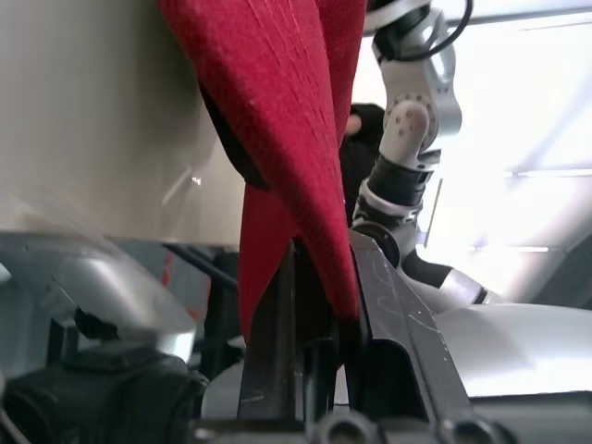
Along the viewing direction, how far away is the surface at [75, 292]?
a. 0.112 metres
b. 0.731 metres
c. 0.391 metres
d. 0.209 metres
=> c.
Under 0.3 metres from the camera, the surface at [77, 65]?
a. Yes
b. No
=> a.
